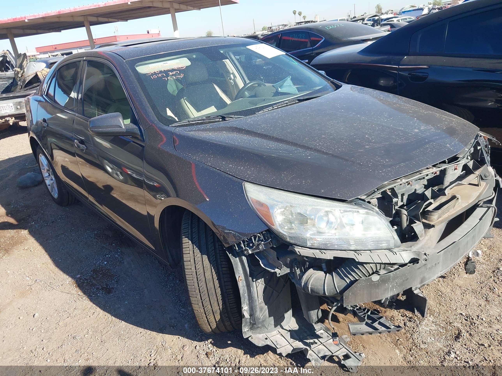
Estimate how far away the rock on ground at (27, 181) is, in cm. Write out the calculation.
Edges: (16, 183), (42, 178)
Physical size ≈ 37.0 cm
Size in pixels = √((42 − 16)² + (183 − 178)²) = 26 px
Focal length ≈ 390 px
Depth = focal length × physical size ÷ size in pixels = 390 × 37.0 ÷ 26 = 555.0 cm
